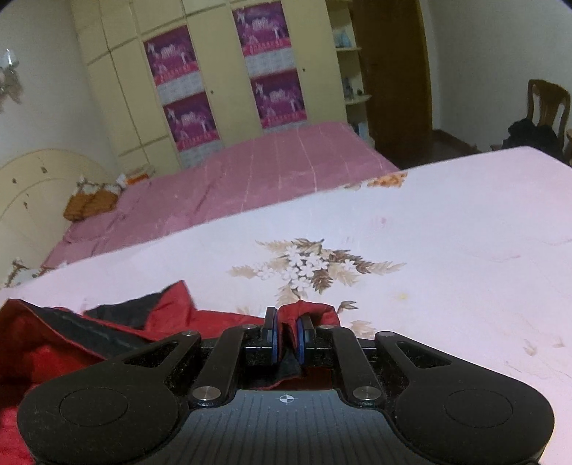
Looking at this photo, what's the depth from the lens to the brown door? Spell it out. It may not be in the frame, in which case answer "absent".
Two hundred twenty-eight centimetres
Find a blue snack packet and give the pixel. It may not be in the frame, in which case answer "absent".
absent
